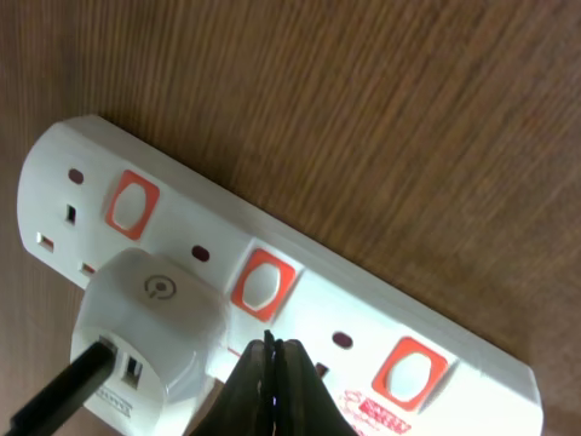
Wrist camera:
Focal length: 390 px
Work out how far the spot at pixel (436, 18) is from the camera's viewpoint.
10.5cm
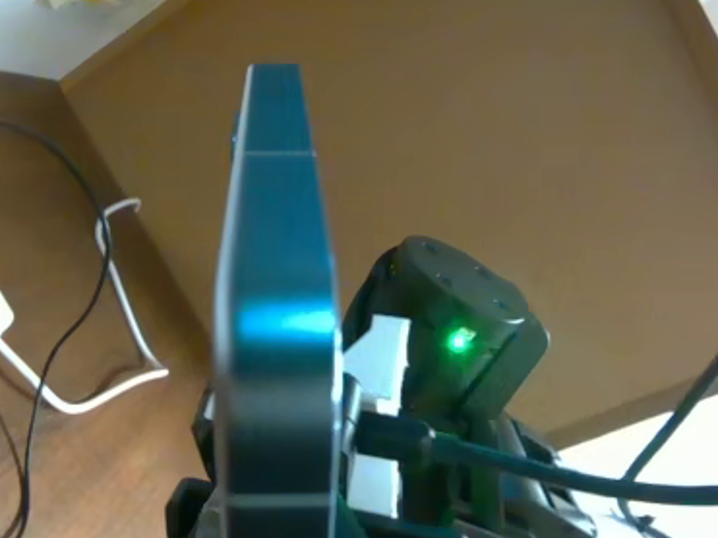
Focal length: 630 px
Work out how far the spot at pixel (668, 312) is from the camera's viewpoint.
90.3cm
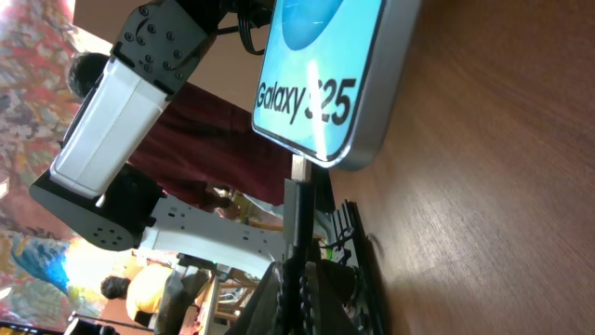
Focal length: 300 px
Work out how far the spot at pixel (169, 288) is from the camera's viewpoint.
149.9cm
